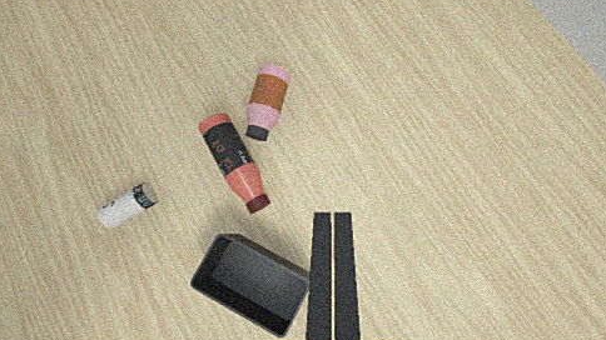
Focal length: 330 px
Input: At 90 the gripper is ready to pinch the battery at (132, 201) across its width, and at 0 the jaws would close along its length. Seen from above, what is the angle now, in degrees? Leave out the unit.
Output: 32
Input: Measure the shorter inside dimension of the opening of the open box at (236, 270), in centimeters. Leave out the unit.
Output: 6
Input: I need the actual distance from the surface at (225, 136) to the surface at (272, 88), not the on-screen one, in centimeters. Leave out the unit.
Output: 9
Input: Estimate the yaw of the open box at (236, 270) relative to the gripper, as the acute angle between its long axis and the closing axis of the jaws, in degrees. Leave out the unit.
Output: 27
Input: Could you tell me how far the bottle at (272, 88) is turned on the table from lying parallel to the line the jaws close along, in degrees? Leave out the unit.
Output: 77
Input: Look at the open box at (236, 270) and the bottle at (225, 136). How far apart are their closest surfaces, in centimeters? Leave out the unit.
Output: 3
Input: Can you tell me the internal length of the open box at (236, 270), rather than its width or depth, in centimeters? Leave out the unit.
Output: 12
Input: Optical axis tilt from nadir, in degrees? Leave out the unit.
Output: 12
